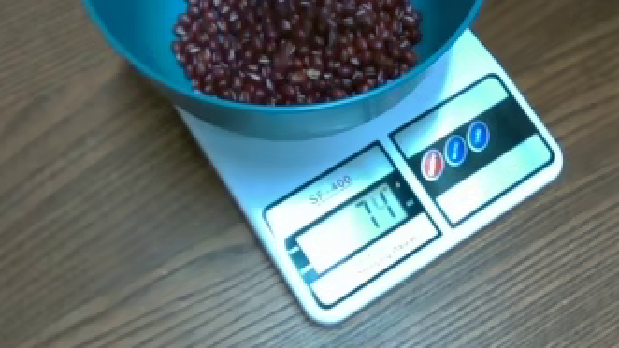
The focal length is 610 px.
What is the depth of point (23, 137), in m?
0.32
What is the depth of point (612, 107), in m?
0.34
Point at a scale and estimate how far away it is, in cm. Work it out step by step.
Pixel: (363, 199)
Endpoints: (251, 224), (500, 65)
Span in the image = √((500 - 251)² + (224 - 65)²) = 295 px
Actual span ≈ 15.2 cm
Depth = focal length · actual span / span in the image = 610 · 15.2 / 295 = 31.4 cm
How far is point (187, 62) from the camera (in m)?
0.28
